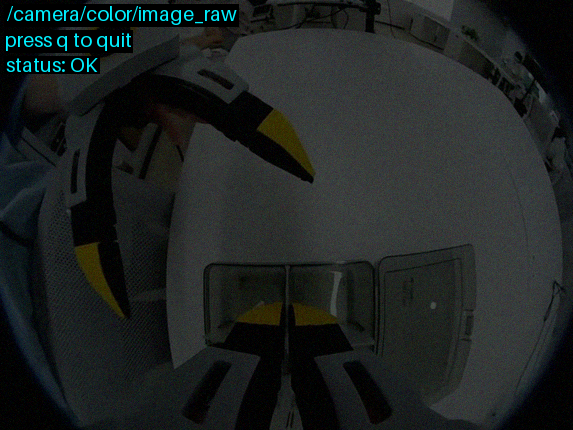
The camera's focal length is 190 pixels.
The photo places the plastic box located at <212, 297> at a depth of 0.120 m.
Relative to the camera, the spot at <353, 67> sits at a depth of 0.243 m.
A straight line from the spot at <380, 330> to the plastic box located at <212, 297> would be 0.121 m long.
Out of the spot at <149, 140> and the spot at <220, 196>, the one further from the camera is the spot at <149, 140>.
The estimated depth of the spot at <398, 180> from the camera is 0.172 m.
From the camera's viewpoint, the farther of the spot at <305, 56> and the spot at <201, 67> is the spot at <305, 56>.
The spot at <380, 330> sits 0.105 m from the camera.
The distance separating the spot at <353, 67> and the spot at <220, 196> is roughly 0.318 m.
